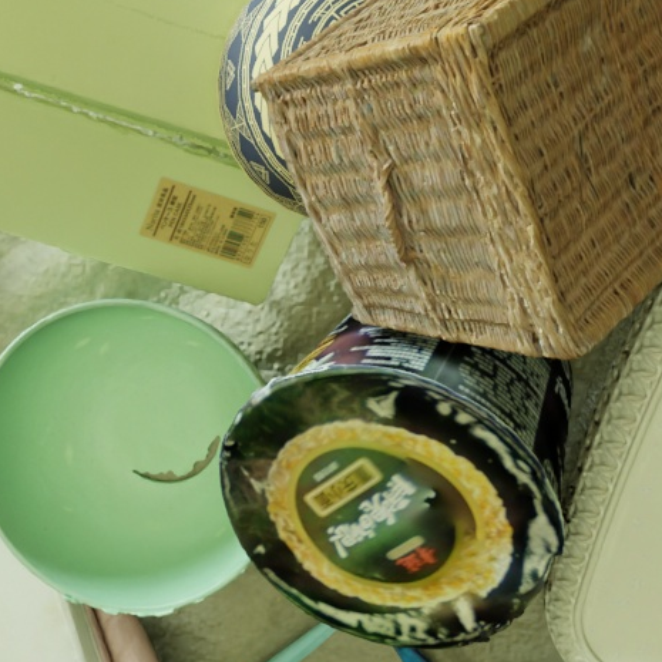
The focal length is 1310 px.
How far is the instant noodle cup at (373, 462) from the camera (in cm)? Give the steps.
Endpoints: (219, 477), (563, 477)
Actual size ≈ 14.3 cm
Size in the image = 563 - 219 = 344 px
Distance from the camera = focal length * actual size / size in the image = 1310 * 14.3 / 344 = 54.5 cm
